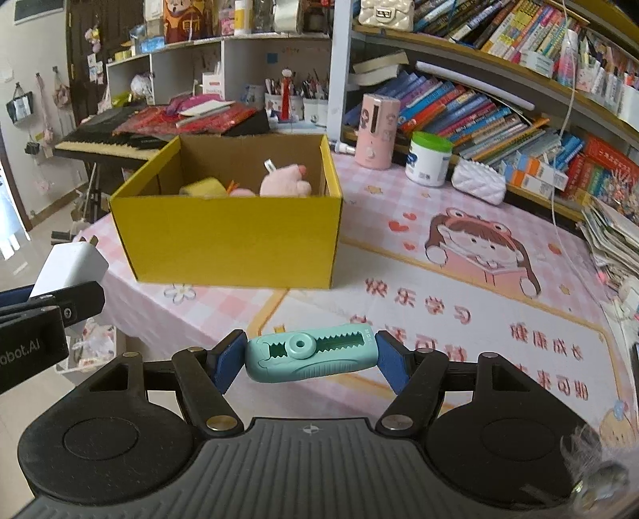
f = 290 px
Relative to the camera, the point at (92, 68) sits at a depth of 1.324 meters.
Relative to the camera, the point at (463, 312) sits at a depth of 0.327 meters.
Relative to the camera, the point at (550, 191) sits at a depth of 0.546 meters.
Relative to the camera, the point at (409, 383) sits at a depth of 0.075 meters.
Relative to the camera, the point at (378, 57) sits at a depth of 0.638 meters.
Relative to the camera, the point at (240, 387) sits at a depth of 0.320 meters.
